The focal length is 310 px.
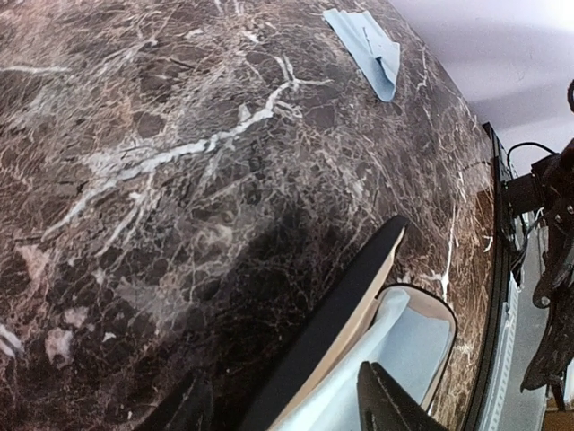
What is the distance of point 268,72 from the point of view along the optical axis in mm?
200

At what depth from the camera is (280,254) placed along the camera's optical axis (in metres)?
0.165

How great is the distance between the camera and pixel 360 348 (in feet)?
0.506

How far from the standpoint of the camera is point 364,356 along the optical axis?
0.153 metres

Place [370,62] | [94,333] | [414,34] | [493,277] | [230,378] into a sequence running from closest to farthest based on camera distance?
1. [94,333]
2. [230,378]
3. [370,62]
4. [493,277]
5. [414,34]

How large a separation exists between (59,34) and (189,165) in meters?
0.114

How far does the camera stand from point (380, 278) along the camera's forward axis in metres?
0.133

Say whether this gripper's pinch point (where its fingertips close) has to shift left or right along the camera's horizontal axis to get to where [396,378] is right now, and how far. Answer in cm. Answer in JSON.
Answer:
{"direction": "right", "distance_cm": 6.5}

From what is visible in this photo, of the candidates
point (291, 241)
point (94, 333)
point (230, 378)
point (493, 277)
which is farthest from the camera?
point (493, 277)

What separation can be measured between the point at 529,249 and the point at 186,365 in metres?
0.676

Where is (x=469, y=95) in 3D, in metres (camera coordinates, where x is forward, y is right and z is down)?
(0.524, 0.396, -0.252)

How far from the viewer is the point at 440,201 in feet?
0.944

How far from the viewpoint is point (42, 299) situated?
96mm

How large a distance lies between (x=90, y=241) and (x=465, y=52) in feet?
2.123

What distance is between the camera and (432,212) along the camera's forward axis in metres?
0.271

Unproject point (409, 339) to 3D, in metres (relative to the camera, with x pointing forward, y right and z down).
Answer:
(0.168, 0.080, 0.076)

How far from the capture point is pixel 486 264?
1.072 ft

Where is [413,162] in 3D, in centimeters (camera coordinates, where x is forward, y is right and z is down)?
(27.6, 13.0, -5.2)

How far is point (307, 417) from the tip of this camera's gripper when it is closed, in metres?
0.057

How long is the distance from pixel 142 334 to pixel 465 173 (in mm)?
405

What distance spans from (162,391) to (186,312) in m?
0.038

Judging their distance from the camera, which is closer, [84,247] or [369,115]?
[84,247]

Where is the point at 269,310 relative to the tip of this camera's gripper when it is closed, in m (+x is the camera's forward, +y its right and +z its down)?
(0.060, -0.008, -0.007)

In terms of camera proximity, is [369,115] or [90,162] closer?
[90,162]

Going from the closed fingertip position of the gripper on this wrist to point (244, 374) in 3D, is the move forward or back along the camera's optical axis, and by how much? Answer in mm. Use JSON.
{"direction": "forward", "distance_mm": 42}
